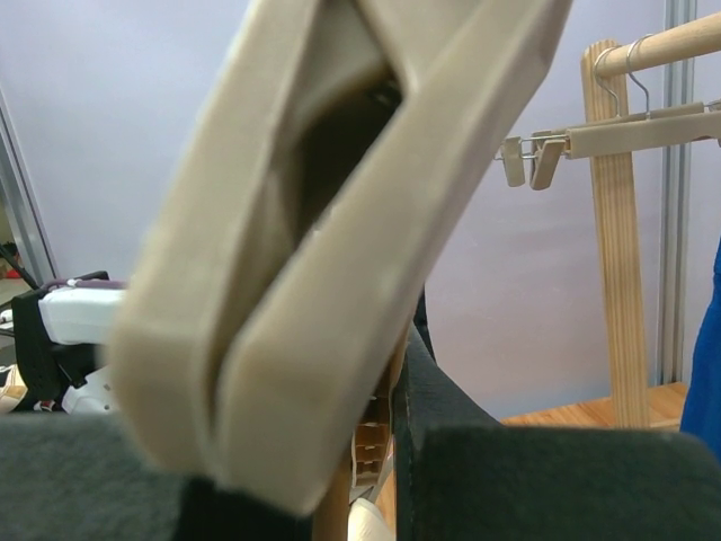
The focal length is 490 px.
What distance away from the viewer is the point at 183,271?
0.05m

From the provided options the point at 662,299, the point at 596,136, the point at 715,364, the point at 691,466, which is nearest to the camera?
the point at 691,466

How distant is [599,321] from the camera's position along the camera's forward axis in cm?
85.0

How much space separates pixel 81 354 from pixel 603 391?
845 millimetres

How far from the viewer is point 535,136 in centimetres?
48.5

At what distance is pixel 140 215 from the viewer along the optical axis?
758 millimetres

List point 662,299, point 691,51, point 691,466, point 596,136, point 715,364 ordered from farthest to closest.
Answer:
point 662,299, point 596,136, point 691,51, point 715,364, point 691,466

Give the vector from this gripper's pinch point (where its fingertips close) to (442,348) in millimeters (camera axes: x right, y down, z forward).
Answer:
(139, 119, 695)

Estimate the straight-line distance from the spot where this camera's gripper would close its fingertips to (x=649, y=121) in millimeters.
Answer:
453

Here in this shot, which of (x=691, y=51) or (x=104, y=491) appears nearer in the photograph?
(x=104, y=491)

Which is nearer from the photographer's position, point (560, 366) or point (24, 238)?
point (24, 238)

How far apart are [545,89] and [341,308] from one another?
2.574 feet

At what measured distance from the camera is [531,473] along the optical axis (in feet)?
0.10

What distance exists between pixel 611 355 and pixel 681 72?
1.519 ft

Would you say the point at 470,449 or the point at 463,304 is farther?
the point at 463,304

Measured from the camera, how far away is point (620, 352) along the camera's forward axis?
0.63 metres

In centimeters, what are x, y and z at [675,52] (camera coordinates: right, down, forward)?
(27.1, -18.8, 39.2)

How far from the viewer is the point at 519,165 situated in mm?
538

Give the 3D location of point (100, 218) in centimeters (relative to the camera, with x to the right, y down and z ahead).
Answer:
(-38.9, -7.9, 75.6)

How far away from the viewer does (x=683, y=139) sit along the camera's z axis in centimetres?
46.8

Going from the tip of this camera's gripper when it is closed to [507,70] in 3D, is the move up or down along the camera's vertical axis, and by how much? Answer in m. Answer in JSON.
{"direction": "up", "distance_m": 0.043}

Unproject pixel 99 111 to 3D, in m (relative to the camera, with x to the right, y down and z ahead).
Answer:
(-0.372, -0.229, 0.718)

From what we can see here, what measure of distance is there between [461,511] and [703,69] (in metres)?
0.92

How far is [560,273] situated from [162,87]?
2.283 feet

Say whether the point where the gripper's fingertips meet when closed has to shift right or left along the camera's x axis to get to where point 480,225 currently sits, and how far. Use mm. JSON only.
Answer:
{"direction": "right", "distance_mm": 195}

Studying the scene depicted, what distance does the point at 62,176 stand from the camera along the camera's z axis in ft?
2.42

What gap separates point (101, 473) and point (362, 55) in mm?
53
